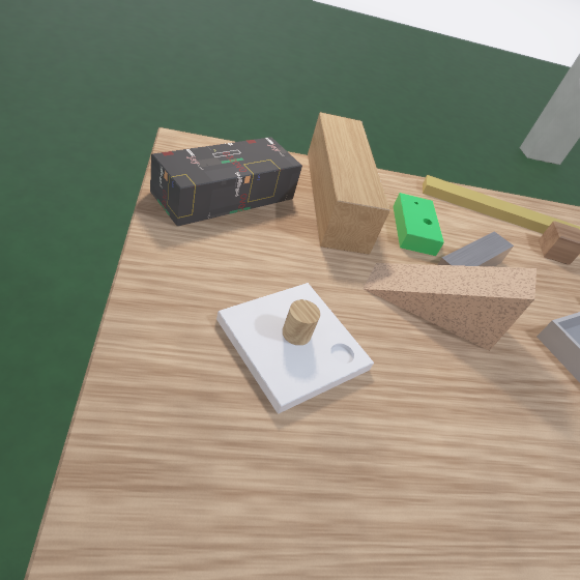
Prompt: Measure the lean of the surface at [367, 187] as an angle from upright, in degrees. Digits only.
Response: 90

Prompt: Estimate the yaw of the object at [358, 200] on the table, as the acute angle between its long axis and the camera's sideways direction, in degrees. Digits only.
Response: 87

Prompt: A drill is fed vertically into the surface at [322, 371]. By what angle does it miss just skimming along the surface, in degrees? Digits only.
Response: 90

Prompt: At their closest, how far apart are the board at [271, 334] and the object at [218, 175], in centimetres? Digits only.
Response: 10

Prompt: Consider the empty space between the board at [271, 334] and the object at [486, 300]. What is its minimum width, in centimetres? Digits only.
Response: 5

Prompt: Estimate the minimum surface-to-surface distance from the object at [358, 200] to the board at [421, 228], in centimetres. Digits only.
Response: 3

